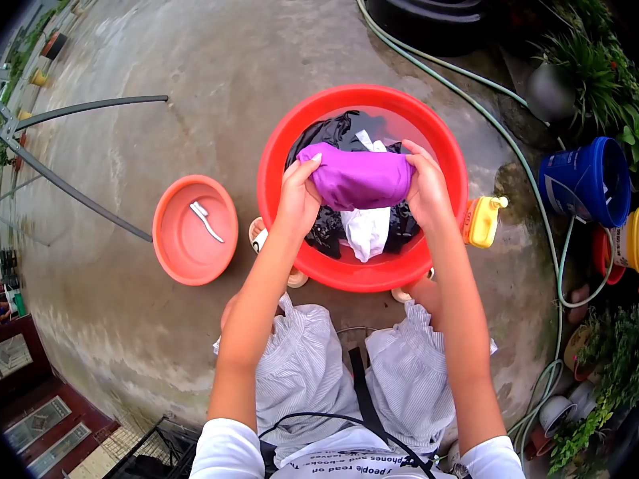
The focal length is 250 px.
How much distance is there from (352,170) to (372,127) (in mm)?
495

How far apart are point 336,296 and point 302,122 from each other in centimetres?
57.5

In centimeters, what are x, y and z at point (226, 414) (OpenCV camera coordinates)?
(-11.4, 21.3, 22.8)

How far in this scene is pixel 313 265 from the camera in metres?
0.761

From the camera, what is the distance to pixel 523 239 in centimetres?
73.4

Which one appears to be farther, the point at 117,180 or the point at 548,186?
the point at 117,180

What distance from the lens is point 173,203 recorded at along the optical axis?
78.5 cm

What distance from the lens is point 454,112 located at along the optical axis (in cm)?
72.9

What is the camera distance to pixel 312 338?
1.526 ft

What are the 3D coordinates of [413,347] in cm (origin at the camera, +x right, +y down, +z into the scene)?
(16.6, 19.2, 38.2)

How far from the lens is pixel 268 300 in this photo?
32.2 cm

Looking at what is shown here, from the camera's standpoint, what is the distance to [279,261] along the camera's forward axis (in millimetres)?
316

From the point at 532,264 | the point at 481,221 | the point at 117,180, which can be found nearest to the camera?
the point at 481,221

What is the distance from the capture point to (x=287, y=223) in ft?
1.017

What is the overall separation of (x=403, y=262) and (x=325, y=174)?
1.569 feet

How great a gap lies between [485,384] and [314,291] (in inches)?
25.85

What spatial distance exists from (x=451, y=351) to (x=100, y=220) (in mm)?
1779

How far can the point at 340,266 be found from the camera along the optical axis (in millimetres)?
761

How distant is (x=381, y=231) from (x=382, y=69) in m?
0.643

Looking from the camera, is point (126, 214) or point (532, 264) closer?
point (532, 264)

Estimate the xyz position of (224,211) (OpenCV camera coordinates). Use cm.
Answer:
(-34.8, -10.2, 84.9)

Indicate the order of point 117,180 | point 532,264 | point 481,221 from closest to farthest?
point 481,221
point 532,264
point 117,180

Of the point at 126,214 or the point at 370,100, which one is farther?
the point at 126,214
